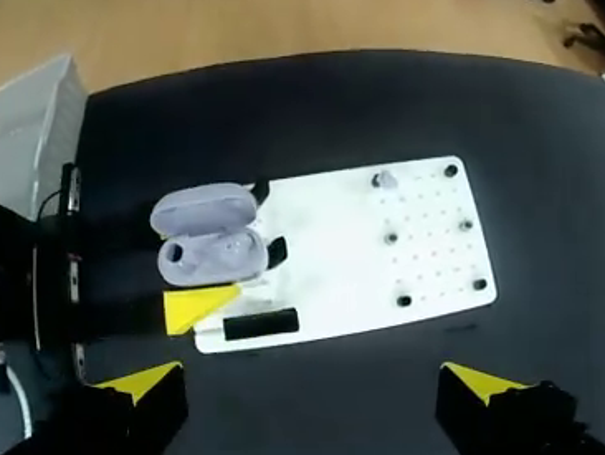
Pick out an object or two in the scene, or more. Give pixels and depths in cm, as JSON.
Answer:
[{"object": "board", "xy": [372, 245], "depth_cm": 32.8}, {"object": "case", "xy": [215, 255], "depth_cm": 15.4}]

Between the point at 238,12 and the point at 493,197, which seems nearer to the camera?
the point at 493,197

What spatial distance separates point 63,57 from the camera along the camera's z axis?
0.35 meters

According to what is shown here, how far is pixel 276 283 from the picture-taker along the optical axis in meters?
0.32

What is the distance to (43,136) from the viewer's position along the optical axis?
1.011ft

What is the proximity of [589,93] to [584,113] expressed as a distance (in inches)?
2.23

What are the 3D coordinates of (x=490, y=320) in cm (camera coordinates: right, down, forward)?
(18.7, 9.2, 30.6)

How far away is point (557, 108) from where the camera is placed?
14.62 inches

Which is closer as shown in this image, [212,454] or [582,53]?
[212,454]

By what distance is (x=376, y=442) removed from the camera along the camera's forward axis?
0.28 m

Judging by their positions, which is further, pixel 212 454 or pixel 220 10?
pixel 220 10

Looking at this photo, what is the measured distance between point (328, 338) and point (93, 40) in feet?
6.66

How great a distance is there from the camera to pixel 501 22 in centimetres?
136.4

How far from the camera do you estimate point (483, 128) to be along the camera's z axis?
1.198 feet

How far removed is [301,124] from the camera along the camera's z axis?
0.38 meters

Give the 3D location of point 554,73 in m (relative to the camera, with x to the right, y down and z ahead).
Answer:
(0.373, -0.242, 0.390)

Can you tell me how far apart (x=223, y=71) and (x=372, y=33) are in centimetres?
121.3

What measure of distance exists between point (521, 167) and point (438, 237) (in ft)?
0.48
